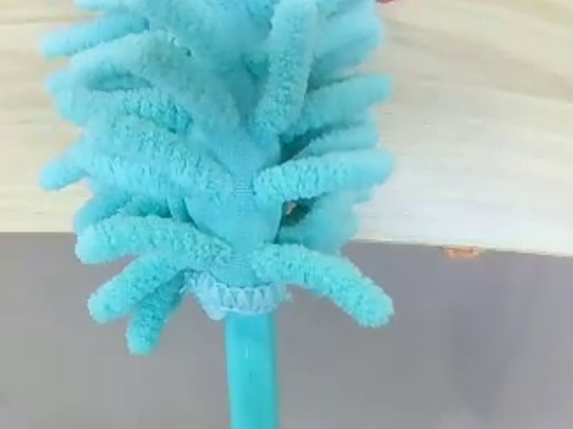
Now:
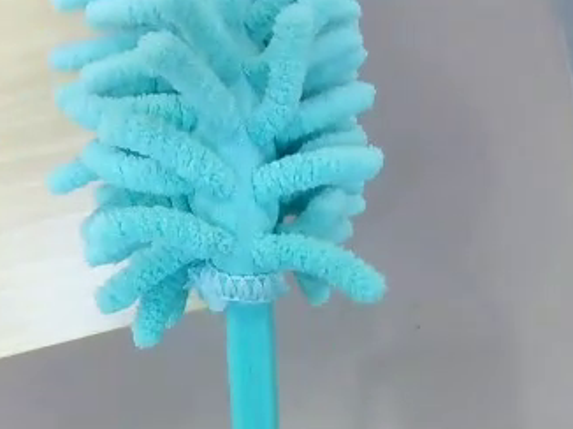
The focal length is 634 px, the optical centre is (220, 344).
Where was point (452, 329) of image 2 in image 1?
out of view
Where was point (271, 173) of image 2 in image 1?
moved
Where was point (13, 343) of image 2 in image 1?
out of view
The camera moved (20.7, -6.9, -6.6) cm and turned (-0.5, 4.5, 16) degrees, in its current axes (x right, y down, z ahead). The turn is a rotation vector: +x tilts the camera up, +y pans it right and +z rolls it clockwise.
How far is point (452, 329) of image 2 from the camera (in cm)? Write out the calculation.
In image 1: out of view, so can't triangulate
Depth by eye ≈ 62.6 cm
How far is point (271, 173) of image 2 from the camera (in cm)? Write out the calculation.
In image 1: it moved, so can't triangulate
Depth by eye ≈ 10.9 cm
